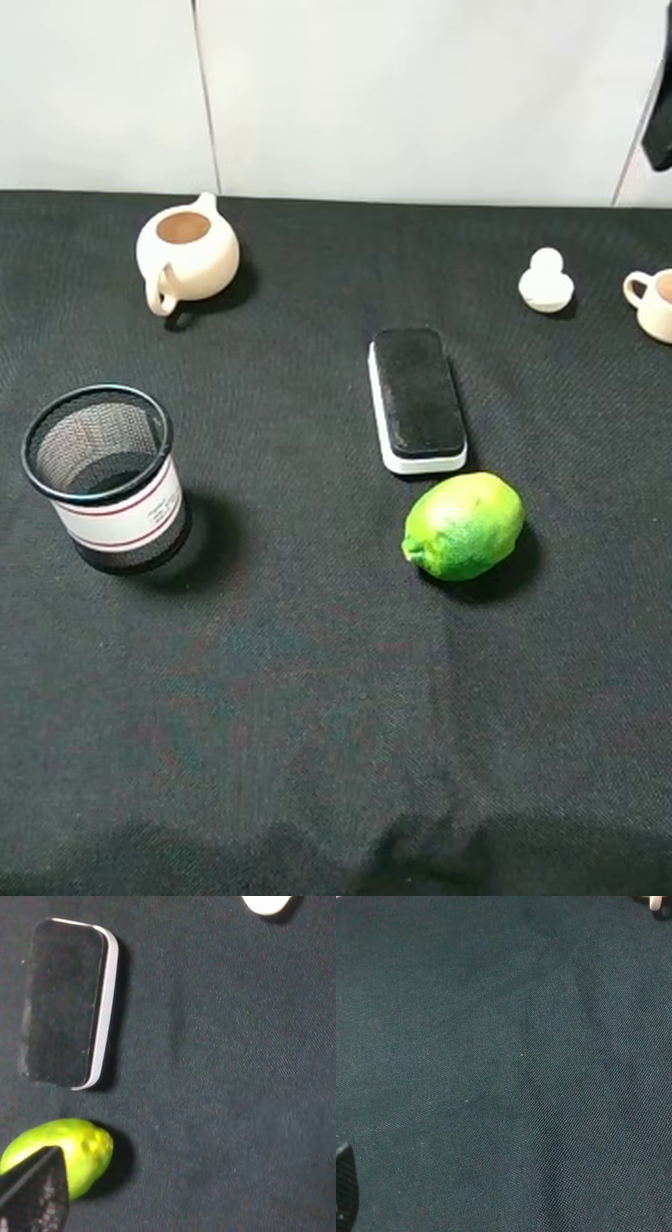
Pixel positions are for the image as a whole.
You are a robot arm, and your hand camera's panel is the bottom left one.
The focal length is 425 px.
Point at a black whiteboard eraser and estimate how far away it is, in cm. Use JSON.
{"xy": [67, 1011], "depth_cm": 32.6}
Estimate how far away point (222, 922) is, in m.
0.341
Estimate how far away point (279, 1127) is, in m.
0.357
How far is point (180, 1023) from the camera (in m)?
0.352
